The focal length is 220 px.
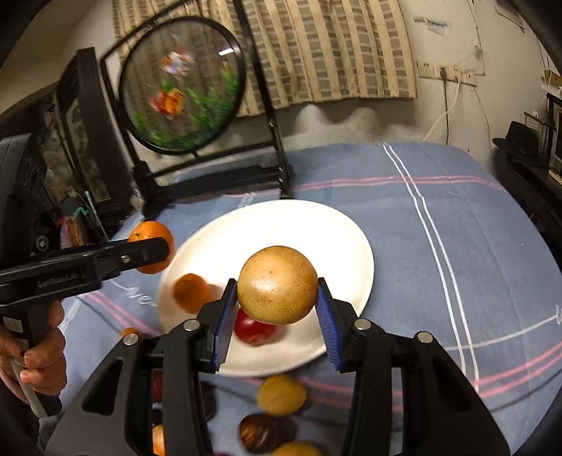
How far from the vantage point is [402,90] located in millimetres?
607

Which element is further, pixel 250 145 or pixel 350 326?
pixel 250 145

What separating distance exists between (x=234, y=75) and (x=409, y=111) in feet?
2.76

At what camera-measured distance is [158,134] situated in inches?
14.77

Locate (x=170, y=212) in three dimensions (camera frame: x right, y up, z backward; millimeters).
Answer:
(-255, 39, -468)

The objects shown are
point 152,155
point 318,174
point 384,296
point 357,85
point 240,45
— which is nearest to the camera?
point 384,296

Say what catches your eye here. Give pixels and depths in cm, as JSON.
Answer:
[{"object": "blue striped tablecloth", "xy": [457, 246], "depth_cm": 19.7}, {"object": "tan round fruit", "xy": [278, 284], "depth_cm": 10.5}, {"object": "red fruit", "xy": [255, 330], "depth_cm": 16.6}]

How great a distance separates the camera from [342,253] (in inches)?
9.48

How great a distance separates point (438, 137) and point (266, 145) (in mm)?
895

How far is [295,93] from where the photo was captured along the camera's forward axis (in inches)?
31.65

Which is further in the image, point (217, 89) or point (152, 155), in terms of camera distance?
point (152, 155)

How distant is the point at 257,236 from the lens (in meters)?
0.31

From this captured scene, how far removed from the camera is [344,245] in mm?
244

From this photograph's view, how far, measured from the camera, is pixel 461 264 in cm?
17.8

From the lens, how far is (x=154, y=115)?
34.7 cm

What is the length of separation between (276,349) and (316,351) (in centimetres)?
4.8

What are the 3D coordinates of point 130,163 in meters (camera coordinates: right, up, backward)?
(-1.117, 0.493, -1.299)

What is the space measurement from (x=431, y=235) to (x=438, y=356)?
22.2cm
